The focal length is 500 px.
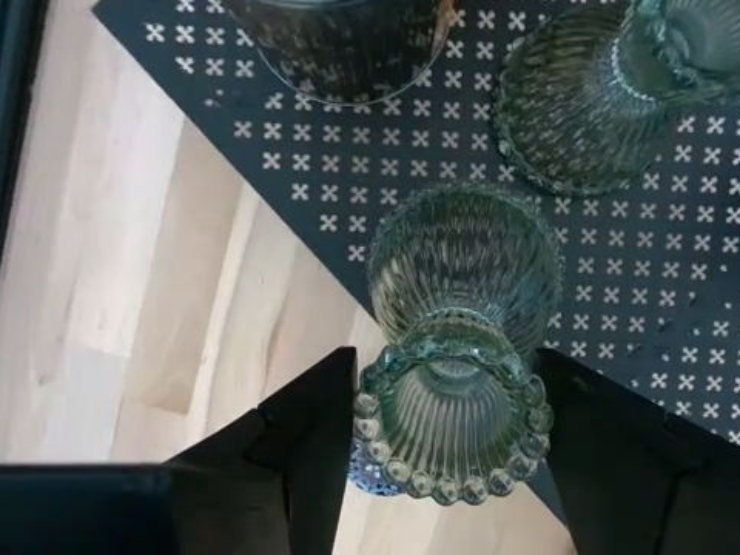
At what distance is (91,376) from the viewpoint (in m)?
0.352

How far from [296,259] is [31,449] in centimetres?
23.3

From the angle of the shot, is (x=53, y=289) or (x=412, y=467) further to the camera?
(x=53, y=289)

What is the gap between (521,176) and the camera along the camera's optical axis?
0.623 feet

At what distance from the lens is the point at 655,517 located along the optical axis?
6.1 centimetres

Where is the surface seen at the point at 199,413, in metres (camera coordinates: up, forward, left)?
(-0.095, 0.351, 0.117)

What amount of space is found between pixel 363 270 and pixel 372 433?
0.101m

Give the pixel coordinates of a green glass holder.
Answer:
(463,309)

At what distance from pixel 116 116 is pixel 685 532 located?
36.9 cm

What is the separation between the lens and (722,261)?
0.188 metres

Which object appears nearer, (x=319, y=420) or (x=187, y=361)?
(x=319, y=420)

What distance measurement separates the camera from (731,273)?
18.8cm

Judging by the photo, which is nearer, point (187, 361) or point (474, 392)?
point (474, 392)

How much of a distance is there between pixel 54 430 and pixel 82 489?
1.280ft

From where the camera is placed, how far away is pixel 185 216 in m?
0.337

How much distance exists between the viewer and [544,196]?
190 mm

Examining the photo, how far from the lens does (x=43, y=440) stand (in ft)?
1.179

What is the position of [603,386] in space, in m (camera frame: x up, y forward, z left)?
(-0.019, 0.083, -0.040)
